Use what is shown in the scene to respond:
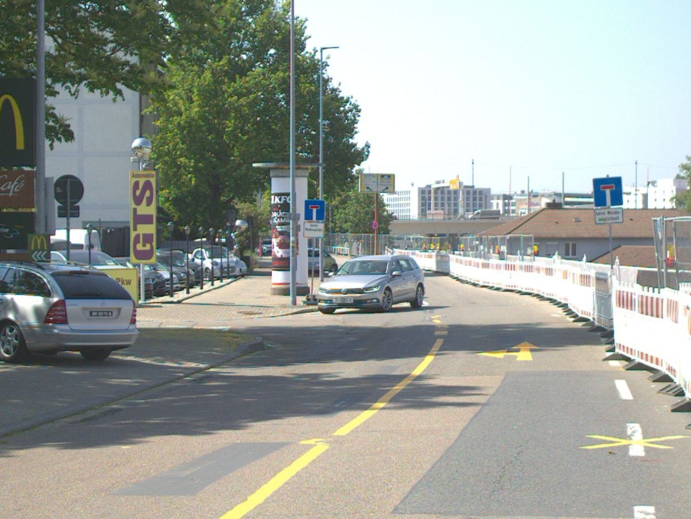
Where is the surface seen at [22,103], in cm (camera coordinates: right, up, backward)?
(-570, 272, -3405)

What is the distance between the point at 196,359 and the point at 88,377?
4.27 meters

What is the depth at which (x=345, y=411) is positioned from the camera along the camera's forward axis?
62.9ft

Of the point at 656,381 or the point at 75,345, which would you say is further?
the point at 75,345

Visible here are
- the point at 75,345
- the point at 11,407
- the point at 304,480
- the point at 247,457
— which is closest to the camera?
the point at 304,480

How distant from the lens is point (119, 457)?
1507 centimetres

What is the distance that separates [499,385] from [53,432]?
6.52 m

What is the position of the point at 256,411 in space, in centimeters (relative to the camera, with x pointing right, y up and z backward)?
(-90, -152, -1946)

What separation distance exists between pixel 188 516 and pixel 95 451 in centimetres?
423

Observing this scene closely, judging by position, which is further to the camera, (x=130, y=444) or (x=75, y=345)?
(x=75, y=345)

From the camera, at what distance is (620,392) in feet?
69.4

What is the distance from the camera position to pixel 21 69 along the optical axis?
117 ft

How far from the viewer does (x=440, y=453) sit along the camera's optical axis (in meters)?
14.7

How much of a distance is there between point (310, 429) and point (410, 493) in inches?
198

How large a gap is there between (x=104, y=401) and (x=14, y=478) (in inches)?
278

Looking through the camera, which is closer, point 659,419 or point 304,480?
point 304,480

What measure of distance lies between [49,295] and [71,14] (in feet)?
35.6

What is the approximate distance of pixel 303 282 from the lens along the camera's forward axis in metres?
63.3

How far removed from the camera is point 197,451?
15320 millimetres

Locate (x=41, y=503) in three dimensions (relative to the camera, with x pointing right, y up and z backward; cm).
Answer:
(-193, -154, -1222)

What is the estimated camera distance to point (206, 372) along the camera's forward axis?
87.2 ft

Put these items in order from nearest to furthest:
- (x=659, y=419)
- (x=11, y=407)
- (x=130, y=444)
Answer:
(x=130, y=444), (x=659, y=419), (x=11, y=407)

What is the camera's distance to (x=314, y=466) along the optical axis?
13950 mm
